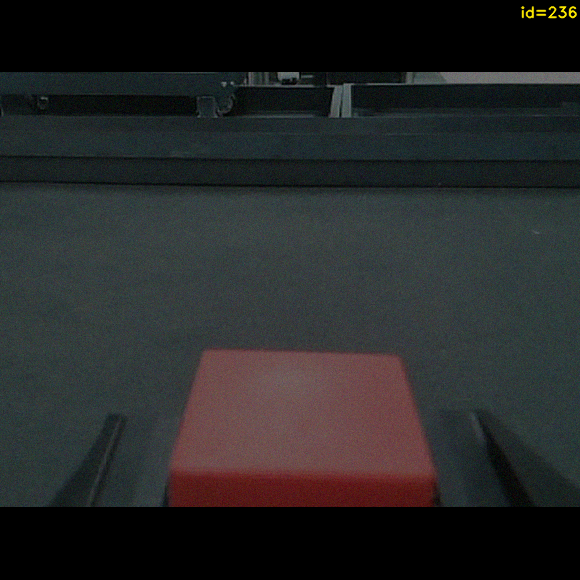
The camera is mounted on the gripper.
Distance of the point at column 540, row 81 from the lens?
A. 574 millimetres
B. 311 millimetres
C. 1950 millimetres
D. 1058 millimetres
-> C
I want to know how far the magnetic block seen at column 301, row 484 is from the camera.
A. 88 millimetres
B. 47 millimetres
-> A
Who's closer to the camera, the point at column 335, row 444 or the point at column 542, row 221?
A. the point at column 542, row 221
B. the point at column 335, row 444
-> B
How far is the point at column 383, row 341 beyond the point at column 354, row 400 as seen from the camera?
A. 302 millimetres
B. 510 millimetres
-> B
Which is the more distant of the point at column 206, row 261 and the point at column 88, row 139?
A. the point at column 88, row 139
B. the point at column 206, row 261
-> A
